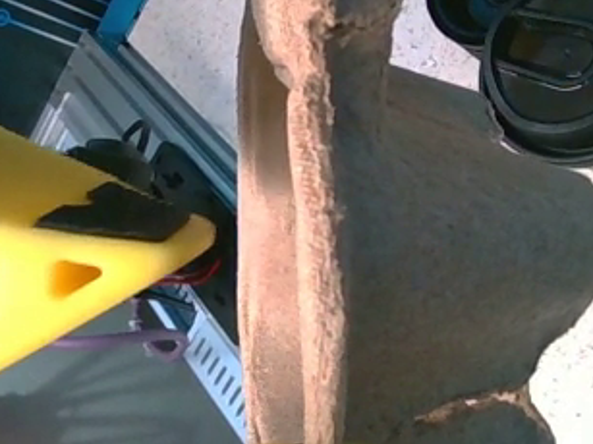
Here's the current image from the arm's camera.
I want to know how far the spot at (398, 219) is from the camera. (in centimeters) Leave out the unit.
Answer:
8.7
Work out how far the spot at (398, 219) is from the spot at (549, 190). (in centimeters) Leave out the unit.
Answer:
3.1
In this image, which is closer: the spot at (549, 190) or the spot at (337, 8)?
Answer:
spot at (337, 8)
the spot at (572, 132) or the spot at (387, 155) nearer to camera
Answer:
spot at (387, 155)
what is distance of the spot at (317, 68) to the camera
(in centimeters) Leave out the unit.
Answer:
7.5
Next, the distance between the spot at (337, 8) and the spot at (572, 132). (in centimeters) Leave out the unit.
Answer:
24.9
